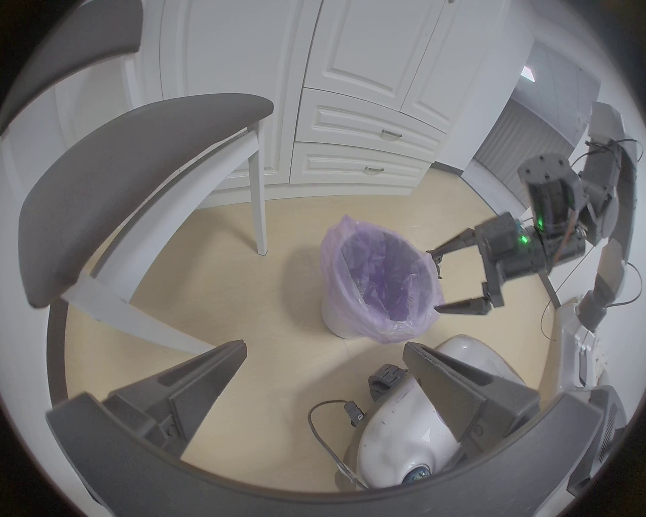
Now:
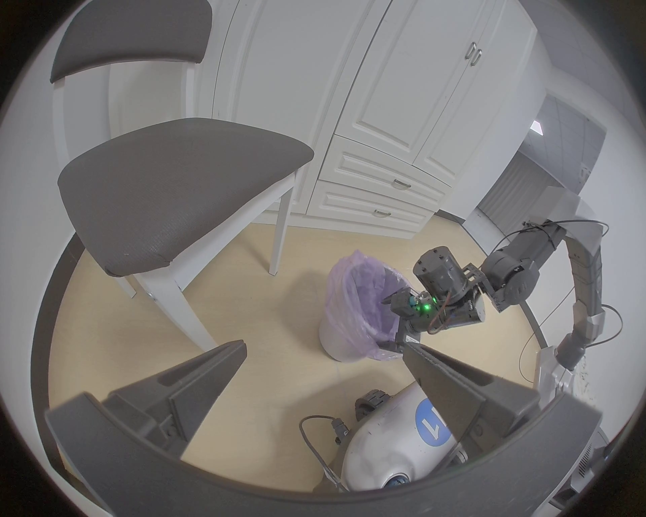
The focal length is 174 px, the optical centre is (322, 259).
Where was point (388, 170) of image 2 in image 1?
[373, 120]
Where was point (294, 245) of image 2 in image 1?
[282, 219]
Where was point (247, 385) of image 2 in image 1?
[253, 378]
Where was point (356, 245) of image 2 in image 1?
[350, 208]
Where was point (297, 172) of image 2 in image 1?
[258, 133]
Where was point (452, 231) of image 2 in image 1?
[451, 183]
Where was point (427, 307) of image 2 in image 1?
moved
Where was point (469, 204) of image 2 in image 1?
[466, 154]
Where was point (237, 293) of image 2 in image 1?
[227, 282]
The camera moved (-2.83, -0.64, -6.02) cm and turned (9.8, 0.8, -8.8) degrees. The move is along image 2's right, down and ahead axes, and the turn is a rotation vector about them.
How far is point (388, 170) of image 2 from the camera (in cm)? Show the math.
In image 1: (373, 120)
Lens distortion: too large to triangulate
Estimated depth ≈ 67.8 cm
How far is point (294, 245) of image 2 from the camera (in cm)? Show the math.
In image 1: (282, 219)
Lens distortion: small
With the camera's turn undone = (282, 219) rotated by (-9.8, -0.8, 8.8) degrees = (285, 244)
Shift in x = 285 - 294 = -9 px, too small to triangulate
Estimated depth ≈ 74.9 cm
